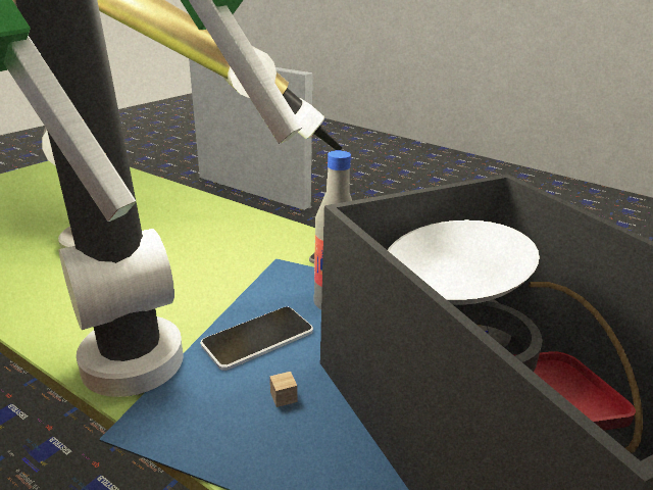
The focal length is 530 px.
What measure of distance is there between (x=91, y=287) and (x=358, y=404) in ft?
1.026

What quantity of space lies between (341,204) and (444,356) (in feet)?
0.721

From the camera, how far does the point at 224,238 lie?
3.209ft

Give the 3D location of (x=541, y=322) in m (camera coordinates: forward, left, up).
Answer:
(0.657, -0.267, -0.096)

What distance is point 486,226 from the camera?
599 millimetres

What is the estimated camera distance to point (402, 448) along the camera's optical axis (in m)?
0.512

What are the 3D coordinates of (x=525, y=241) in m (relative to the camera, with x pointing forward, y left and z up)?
(0.555, -0.209, 0.004)

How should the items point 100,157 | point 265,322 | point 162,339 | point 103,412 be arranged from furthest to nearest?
1. point 265,322
2. point 162,339
3. point 103,412
4. point 100,157

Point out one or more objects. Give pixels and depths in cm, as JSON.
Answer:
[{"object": "bowl", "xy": [468, 258], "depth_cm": 58.9}, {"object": "phone", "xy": [255, 338], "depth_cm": 70.4}, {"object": "cube", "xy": [283, 389], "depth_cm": 59.8}]

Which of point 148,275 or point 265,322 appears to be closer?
point 148,275

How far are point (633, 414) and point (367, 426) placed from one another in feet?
0.851

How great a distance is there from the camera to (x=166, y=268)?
1.927 feet

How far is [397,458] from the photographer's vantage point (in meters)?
0.526

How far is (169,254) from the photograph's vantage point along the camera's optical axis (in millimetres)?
919

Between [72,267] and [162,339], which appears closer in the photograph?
[72,267]

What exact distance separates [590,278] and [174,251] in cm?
65.7

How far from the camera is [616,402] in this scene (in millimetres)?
450

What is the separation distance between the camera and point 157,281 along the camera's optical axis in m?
0.584
